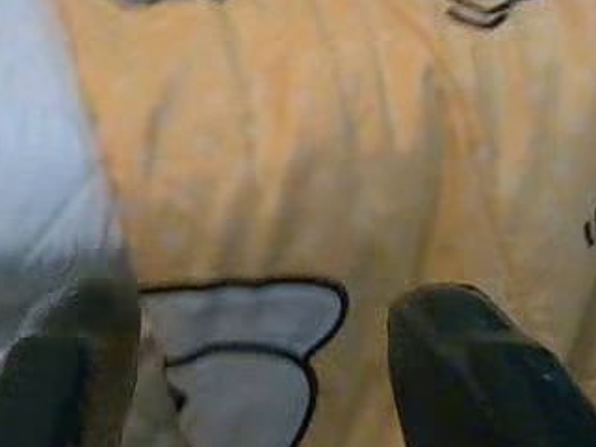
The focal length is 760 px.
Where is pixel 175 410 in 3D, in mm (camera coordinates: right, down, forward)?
(-69, 107, 419)

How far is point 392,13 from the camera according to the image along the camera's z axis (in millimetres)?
456

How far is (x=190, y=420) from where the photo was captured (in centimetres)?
41.3

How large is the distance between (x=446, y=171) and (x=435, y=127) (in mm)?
25

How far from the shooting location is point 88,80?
1.334ft

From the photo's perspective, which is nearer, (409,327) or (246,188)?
(409,327)

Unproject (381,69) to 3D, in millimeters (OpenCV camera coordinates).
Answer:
(45, -84, 425)

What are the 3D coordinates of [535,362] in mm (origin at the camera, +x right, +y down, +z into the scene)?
(23, 14, 77)

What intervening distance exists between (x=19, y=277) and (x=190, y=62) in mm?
149

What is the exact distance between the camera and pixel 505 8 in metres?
0.47

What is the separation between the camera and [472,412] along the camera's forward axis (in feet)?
0.24

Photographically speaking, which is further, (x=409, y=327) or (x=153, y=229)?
(x=153, y=229)

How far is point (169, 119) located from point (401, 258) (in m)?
0.14

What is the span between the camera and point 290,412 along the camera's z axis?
42.5 centimetres

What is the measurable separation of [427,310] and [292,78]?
330 mm

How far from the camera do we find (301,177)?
0.39 m

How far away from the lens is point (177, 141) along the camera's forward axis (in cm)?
39.1

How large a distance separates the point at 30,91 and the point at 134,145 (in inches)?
3.25

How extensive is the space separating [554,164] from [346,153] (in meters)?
0.12

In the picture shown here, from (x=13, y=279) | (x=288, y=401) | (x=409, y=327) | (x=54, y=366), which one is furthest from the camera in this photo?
(x=288, y=401)

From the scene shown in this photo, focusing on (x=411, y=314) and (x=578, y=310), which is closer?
(x=411, y=314)

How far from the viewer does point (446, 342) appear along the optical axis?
0.276ft

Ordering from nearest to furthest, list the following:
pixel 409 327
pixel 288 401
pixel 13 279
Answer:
pixel 409 327
pixel 13 279
pixel 288 401
